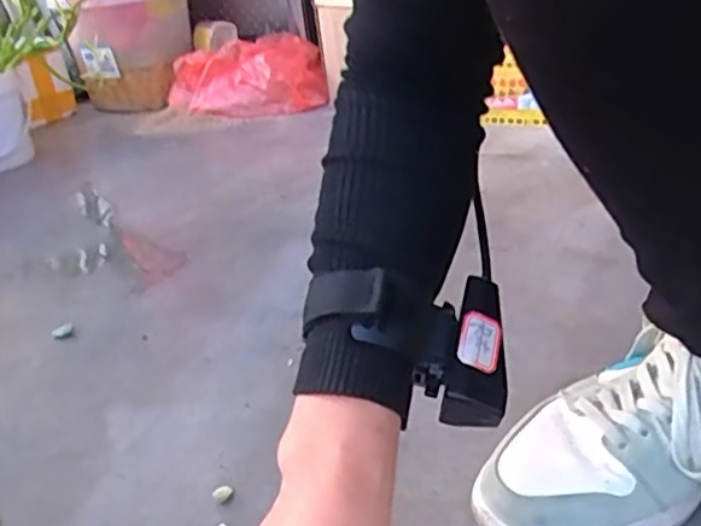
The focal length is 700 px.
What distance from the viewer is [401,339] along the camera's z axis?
0.312 meters

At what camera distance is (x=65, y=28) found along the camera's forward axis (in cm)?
128.8

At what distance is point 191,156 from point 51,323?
49.6 centimetres

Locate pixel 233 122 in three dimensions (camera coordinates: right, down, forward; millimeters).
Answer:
(-210, -252, 1254)

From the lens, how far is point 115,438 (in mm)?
499

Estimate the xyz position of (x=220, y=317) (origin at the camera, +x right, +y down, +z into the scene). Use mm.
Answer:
(-119, 50, 637)

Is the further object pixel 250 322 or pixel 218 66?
pixel 218 66

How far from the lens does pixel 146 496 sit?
0.446 m

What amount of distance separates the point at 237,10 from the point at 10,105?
0.508 meters

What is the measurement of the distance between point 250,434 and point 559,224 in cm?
41.3

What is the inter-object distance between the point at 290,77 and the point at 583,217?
0.679m

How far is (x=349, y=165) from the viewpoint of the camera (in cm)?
33.6

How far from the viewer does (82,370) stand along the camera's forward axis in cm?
59.4

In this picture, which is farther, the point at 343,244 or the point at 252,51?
the point at 252,51

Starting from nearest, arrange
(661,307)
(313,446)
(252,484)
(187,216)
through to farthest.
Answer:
(313,446)
(661,307)
(252,484)
(187,216)

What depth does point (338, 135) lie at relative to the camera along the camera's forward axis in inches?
14.00

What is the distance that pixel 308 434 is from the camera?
0.303 metres

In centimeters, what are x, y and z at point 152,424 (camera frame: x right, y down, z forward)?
(-14.5, 11.8, 51.4)

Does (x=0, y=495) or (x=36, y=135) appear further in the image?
(x=36, y=135)

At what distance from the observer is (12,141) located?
45.67 inches

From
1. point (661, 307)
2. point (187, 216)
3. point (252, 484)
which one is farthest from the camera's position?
point (187, 216)

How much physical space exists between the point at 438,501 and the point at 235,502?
0.125m

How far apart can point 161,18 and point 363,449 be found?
50.97 inches
